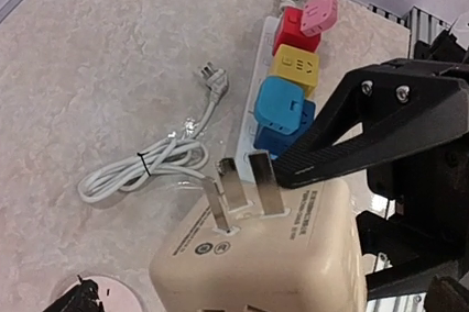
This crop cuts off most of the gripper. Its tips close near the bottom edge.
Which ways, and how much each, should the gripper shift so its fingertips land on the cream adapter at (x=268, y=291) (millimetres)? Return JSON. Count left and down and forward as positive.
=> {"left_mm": -1, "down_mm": -12, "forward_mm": -4}
